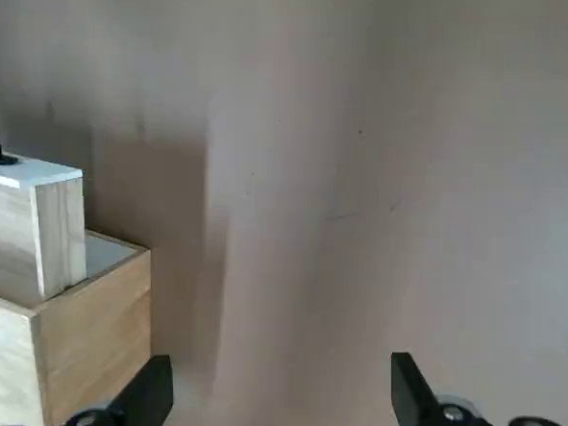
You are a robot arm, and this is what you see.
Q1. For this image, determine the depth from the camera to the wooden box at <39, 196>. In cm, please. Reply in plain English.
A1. About 40.2 centimetres.

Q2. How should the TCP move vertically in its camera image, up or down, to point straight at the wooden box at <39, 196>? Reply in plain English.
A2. Needs to go up.

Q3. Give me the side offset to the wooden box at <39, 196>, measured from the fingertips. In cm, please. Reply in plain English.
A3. It's 28.1 centimetres to the left.

